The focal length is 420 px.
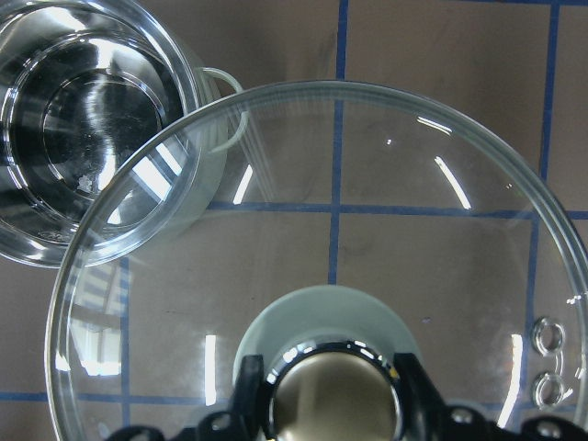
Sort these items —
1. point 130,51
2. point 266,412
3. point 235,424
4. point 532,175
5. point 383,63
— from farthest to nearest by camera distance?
point 383,63 → point 130,51 → point 532,175 → point 266,412 → point 235,424

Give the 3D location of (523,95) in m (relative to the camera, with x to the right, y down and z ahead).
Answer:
(0.252, -0.138, 0.477)

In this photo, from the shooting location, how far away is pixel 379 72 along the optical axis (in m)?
0.47

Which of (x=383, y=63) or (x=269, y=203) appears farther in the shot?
(x=383, y=63)

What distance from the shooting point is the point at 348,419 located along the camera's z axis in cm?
13.0

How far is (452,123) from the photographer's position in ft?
0.70

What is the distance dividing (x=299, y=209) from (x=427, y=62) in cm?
22.4

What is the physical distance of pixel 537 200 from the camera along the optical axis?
0.693 ft

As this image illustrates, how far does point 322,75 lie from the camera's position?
47.4 centimetres

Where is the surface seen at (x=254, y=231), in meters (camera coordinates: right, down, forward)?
(-0.045, 0.014, 0.424)

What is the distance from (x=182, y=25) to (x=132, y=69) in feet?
0.26

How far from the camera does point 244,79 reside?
47.4 centimetres

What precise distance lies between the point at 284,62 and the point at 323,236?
200 millimetres

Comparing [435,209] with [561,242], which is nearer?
[561,242]

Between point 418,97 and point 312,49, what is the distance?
29.7 centimetres

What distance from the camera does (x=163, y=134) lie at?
20.9cm

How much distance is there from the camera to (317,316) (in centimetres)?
16.2

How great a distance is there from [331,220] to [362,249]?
52mm

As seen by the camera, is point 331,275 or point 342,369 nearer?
point 342,369

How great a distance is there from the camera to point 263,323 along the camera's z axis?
0.529ft

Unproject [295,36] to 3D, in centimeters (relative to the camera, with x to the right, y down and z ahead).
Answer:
(-0.5, -20.1, 46.9)

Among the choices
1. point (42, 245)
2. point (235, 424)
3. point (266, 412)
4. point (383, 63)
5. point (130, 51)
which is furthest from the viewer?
point (383, 63)

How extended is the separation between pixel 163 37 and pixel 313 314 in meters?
0.29
